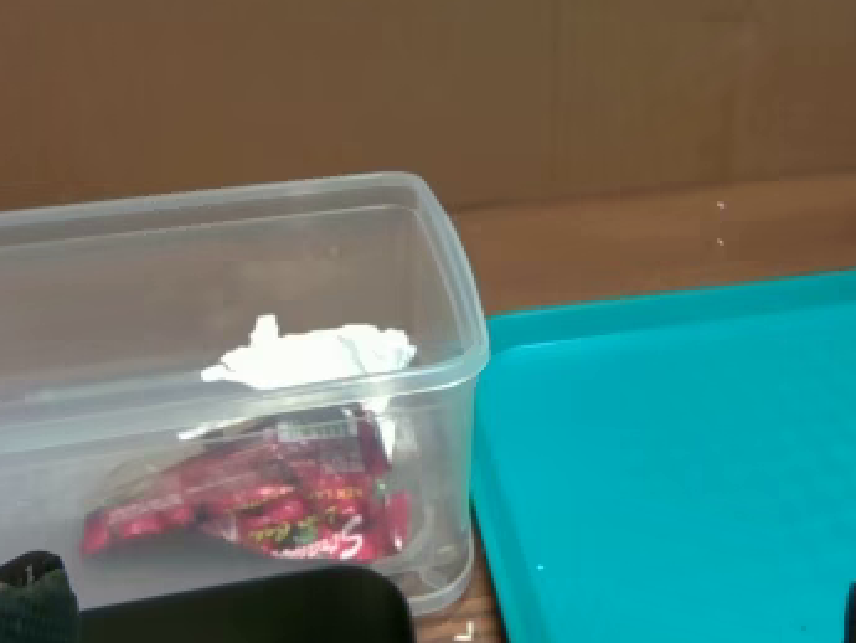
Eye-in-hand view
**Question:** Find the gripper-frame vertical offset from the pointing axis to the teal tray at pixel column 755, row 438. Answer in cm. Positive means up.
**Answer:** -14.6

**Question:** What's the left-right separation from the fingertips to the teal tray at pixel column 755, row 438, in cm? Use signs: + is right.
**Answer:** 13.6

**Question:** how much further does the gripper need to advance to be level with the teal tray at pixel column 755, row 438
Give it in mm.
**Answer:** 242

